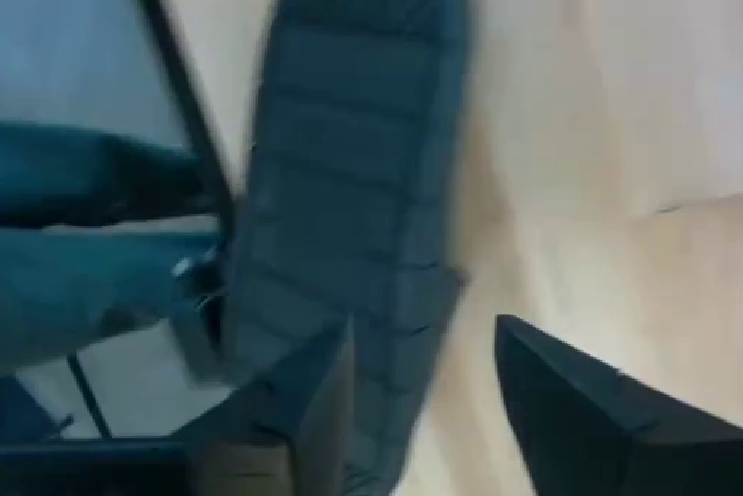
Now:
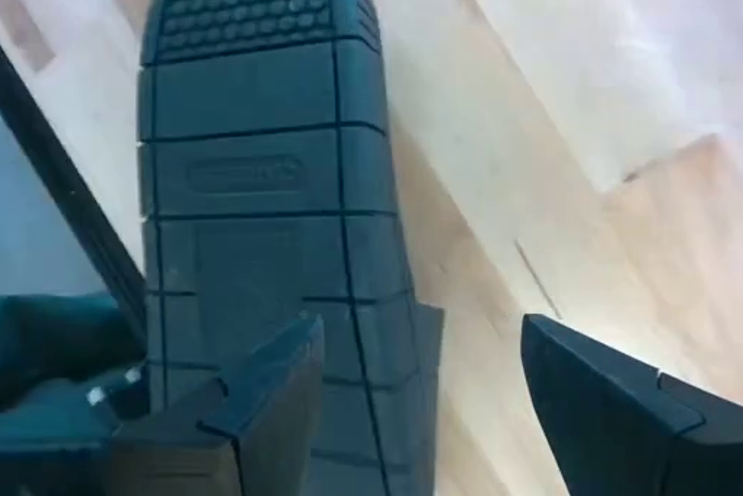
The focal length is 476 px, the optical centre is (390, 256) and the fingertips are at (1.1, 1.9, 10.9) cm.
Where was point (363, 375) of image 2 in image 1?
[389, 316]
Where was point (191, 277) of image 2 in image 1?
[276, 206]
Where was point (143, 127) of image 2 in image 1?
[265, 73]
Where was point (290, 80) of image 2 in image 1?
[393, 67]
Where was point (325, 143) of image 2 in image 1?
[403, 132]
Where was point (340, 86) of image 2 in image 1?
[427, 86]
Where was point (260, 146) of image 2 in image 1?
[354, 114]
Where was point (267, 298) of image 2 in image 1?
[330, 240]
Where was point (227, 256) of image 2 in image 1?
[308, 192]
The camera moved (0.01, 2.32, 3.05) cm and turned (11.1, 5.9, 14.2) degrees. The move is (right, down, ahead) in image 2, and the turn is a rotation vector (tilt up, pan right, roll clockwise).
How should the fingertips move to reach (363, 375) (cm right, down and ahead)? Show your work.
In image 1: (389, 316)
Lens distortion: small
Without the rotation = (389, 316) rotated by (-11.1, -5.9, -14.2) degrees = (366, 417)
Shift in y = 417 − 375 = 42 px
Pixels from centre = 417 − 256 = 161 px
Depth = (focal length × move down − pixels from centre × move ahead) ÷ shift = (476 × 2.32 − 161 × 3.05) ÷ 42 = (1104.32 − 491.05) ÷ 42 = 613.27 ÷ 42 = 14.6 cm
Right of the camera = (x − centre x) × depth ÷ focal length = (363 − 390) × 14.6 ÷ 476 = -0.8 cm
Down from the camera = (y − centre y) × depth ÷ focal length = (375 − 256) × 14.6 ÷ 476 = 3.6 cm
Offset = (right, down, depth) − fingertips = (-0.8, 3.6, 14.6) − (1.1, 1.9, 10.9) = (-1.9, 1.7, 3.7) cm
If I closed now, would that point be between the fingertips? no
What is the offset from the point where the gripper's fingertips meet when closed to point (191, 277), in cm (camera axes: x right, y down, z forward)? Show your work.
In image 1: (276, 206)
Lens distortion: small
Without the rotation = (276, 206) rotated by (-11.1, -5.9, -14.2) degrees = (225, 334)
Shift in y = 334 − 277 = 57 px
Pixels from centre = 334 − 256 = 78 px
Depth = (focal length × move down − pixels from centre × move ahead) ÷ shift = (476 × 2.32 − 78 × 3.05) ÷ 57 = (1104.32 − 237.9) ÷ 57 = 866.42 ÷ 57 = 15.2 cm
Right of the camera = (x − centre x) × depth ÷ focal length = (191 − 390) × 15.2 ÷ 476 = -6.4 cm
Down from the camera = (y − centre y) × depth ÷ focal length = (277 − 256) × 15.2 ÷ 476 = 0.7 cm
Offset = (right, down, depth) − fingertips = (-6.4, 0.7, 15.2) − (1.1, 1.9, 10.9) = (-7.5, -1.2, 4.3) cm
If I closed now, would that point be between the fingertips? no
